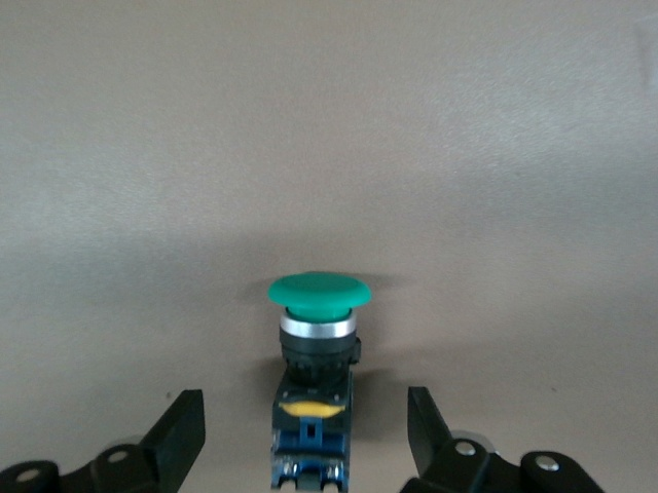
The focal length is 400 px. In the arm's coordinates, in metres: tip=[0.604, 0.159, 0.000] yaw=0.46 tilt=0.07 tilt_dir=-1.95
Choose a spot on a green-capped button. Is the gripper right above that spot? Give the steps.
Green-capped button: pixel (320, 340)
Where the gripper would land: (307, 401)
Gap right in the image ≈ 0.008 m
Gap up in the image ≈ 0.032 m
Image right, in the arm's axes = (cos(yaw), sin(yaw)) = (cos(0.46), sin(0.46)) = (0.896, 0.444)
Image up, in the arm's axes = (-sin(yaw), cos(yaw)) = (-0.444, 0.896)
Move = gap right × image right + gap up × image up = 0.008 × (0.896, 0.444) + 0.032 × (-0.444, 0.896) = (-0.007, 0.032) m
New position = tip + move = (0.604, 0.159) + (-0.007, 0.032) = (0.597, 0.191) m
Distance to move = √((-0.007)² + 0.032²) = 0.033 m
Lined up (within 0.02 m)? 0.033 ≥ 0.02, so no
